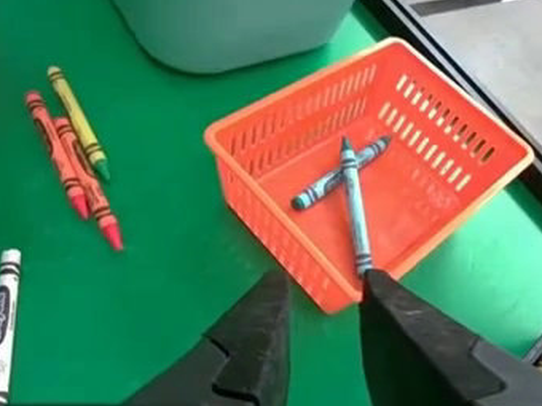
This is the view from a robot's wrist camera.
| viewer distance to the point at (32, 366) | 23 centimetres |
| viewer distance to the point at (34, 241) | 27 centimetres |
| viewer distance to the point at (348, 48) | 39 centimetres |
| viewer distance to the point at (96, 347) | 24 centimetres |
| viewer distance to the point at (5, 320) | 23 centimetres |
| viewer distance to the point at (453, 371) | 7 centimetres |
